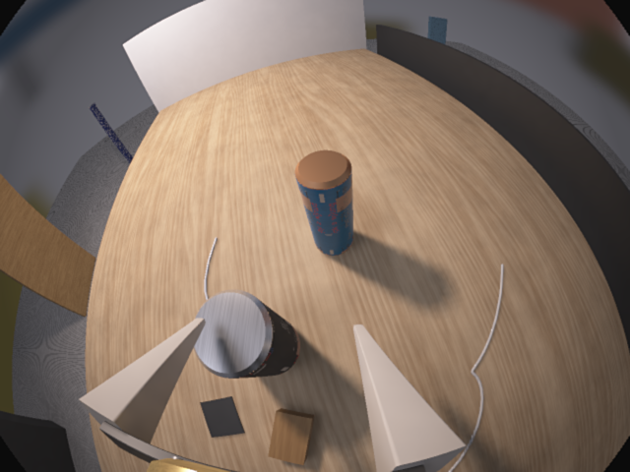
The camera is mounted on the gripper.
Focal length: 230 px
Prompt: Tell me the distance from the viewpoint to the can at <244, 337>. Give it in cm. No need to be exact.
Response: roughly 16 cm

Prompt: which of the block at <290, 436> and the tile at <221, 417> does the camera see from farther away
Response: the tile

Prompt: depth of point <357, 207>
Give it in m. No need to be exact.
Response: roughly 0.34 m

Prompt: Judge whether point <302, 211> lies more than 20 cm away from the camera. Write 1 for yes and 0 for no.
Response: 1

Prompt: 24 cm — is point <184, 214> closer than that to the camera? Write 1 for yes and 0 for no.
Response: 0

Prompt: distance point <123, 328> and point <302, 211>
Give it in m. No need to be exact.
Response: roughly 0.38 m

